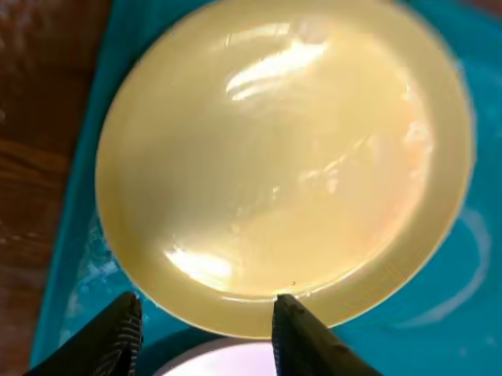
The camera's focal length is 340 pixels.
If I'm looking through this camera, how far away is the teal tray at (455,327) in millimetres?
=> 242
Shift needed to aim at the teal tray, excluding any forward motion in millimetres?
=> right by 179 / down by 124
